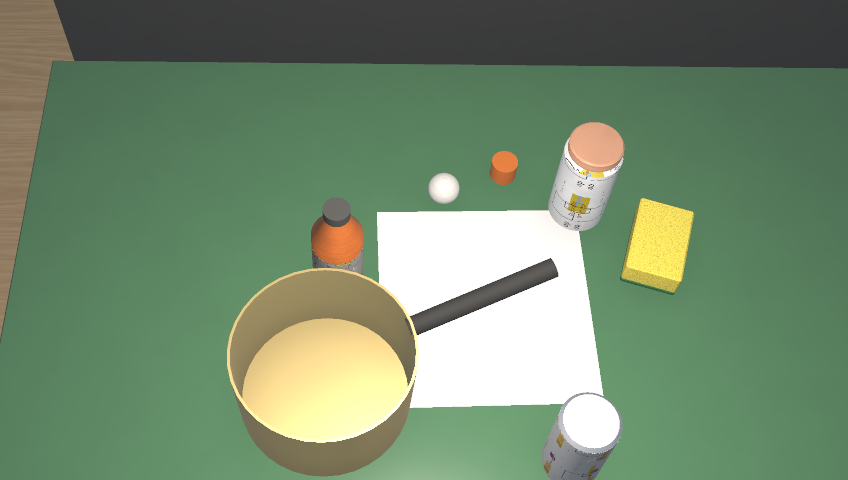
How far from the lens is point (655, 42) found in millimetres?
1580

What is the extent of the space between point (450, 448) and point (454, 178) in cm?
34.3

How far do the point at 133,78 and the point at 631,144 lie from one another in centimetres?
67.6

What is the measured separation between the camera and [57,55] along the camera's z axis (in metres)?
2.324

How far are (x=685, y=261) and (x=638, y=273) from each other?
0.084m

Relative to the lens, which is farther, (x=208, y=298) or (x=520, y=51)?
(x=520, y=51)

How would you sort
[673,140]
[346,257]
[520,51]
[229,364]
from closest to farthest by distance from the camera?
[229,364] → [346,257] → [673,140] → [520,51]

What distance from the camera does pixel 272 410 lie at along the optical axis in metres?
1.171

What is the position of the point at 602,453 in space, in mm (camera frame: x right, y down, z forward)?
(180, 215, 1052)

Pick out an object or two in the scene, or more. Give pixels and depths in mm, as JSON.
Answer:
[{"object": "cap", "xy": [503, 167], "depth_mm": 1332}, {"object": "bottle", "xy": [337, 238], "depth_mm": 1134}]

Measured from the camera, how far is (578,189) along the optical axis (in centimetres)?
124.1

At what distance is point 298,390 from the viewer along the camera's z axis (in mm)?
1185

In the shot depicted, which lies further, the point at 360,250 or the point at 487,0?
the point at 487,0

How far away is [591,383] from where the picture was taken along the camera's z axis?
121.5 cm

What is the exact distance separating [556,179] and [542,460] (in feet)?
1.125

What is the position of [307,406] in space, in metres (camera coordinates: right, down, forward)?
(-0.131, 0.188, 1.176)

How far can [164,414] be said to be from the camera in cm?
116.6

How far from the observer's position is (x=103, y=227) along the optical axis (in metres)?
1.285
